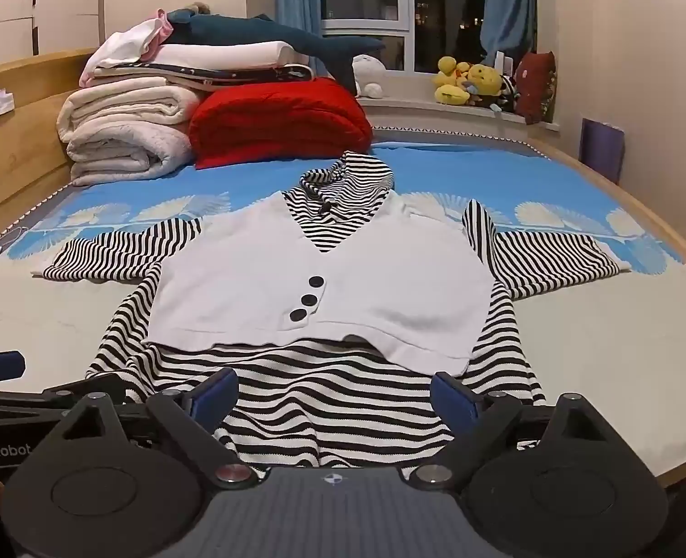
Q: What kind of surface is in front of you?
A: A bed
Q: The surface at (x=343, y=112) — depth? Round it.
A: About 94 centimeters
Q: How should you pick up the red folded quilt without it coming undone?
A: Support it from underneath on both sides and lift it slowly so the folds stay together.
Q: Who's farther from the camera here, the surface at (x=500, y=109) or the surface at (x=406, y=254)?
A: The surface at (x=500, y=109)
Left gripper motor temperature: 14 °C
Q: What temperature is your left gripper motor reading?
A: 14 °C
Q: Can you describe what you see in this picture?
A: A black-and-white striped top with a white buttoned front is spread out in front of two dark gripper arms, with folded bedding and plush toys by a window behind it.
